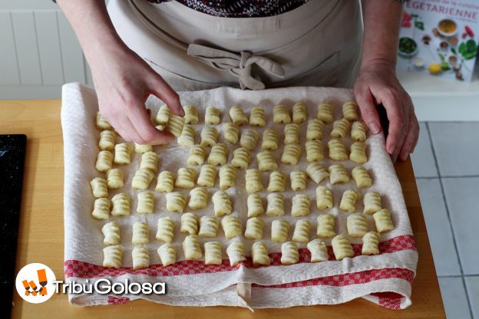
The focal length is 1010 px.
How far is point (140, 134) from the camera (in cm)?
145.2
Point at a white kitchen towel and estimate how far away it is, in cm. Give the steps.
Location: (224, 277)
Endpoints: (64, 191), (414, 249)
Apparent span = √((414 - 64)² + (249 - 191)²) = 355 px
Real span ≈ 50.0 cm
Depth = focal length · real span / apparent span = 1010 · 50.0 / 355 = 142.3 cm
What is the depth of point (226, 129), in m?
1.59
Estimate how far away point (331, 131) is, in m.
1.60
